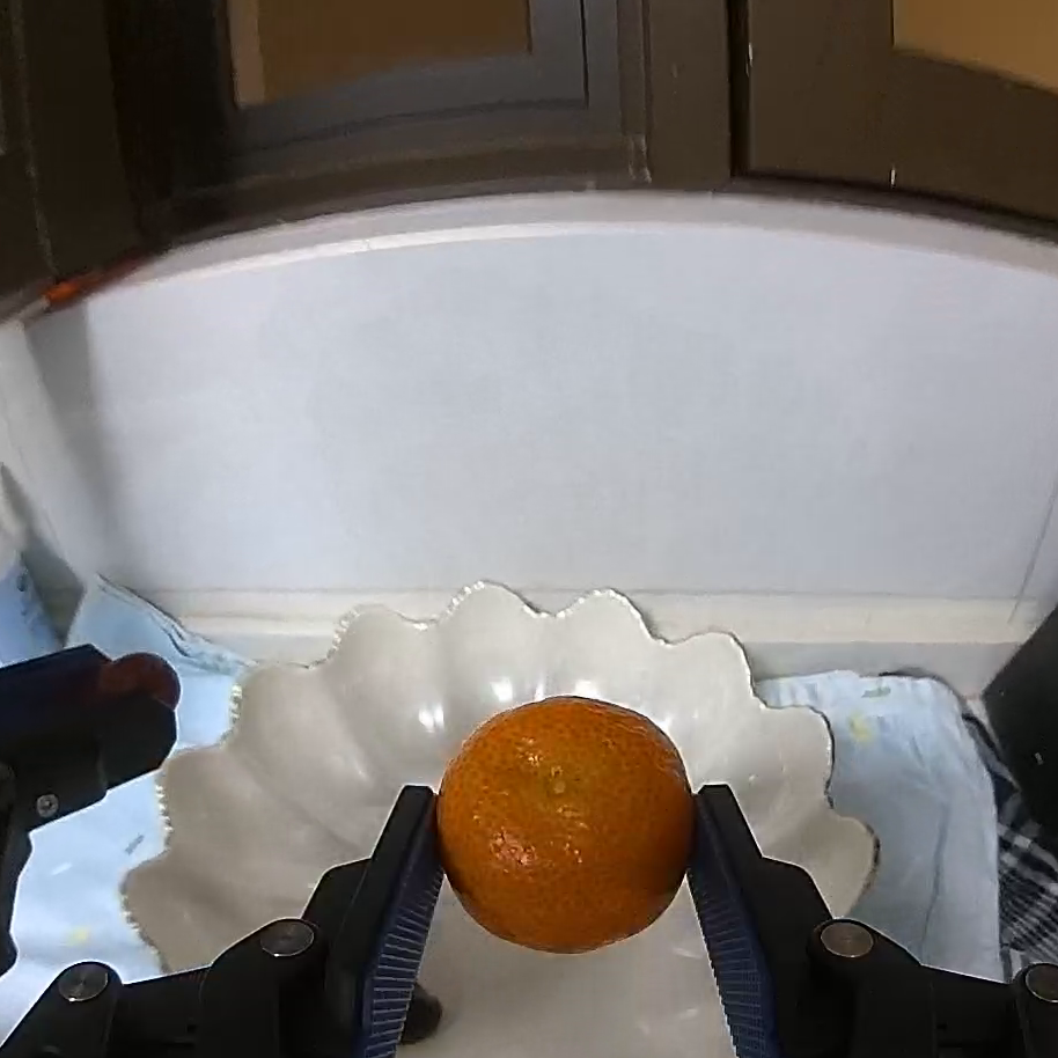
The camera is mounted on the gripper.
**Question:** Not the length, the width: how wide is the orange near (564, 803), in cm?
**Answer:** Approximately 4.0 cm.

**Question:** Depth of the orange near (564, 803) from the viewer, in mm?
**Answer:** It's about 102 mm away.

